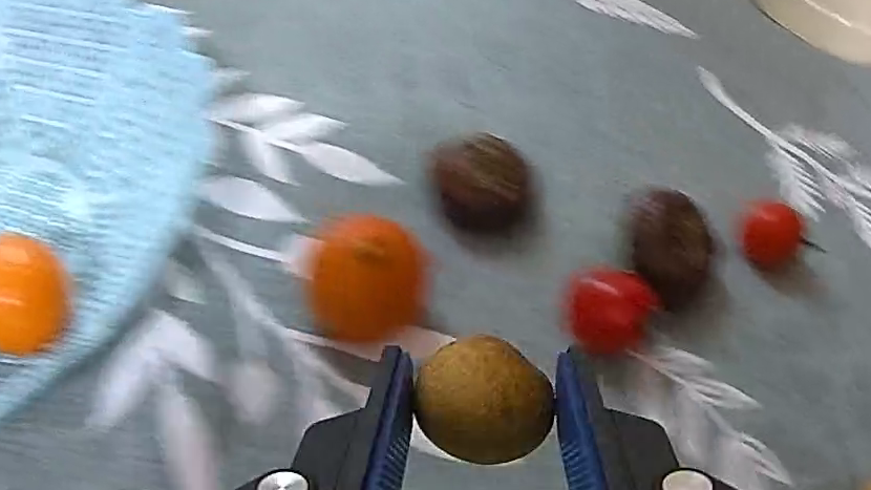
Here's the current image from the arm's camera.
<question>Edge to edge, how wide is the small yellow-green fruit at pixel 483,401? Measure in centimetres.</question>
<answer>about 2.6 centimetres</answer>
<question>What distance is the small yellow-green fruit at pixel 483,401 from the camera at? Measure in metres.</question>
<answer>about 0.114 metres</answer>
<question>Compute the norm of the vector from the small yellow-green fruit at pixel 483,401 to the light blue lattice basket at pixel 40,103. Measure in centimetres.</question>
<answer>about 24.2 centimetres</answer>
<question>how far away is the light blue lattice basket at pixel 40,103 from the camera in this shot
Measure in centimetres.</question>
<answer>about 23.5 centimetres</answer>
